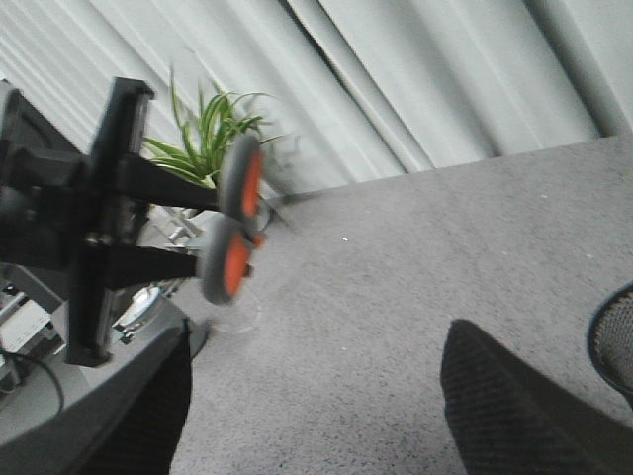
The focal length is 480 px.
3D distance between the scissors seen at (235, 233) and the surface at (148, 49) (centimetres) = 101.0
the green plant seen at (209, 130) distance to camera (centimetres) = 107.9
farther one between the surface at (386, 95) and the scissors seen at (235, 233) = surface at (386, 95)
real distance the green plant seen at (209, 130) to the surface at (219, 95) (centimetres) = 8.2
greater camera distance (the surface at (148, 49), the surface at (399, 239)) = surface at (148, 49)
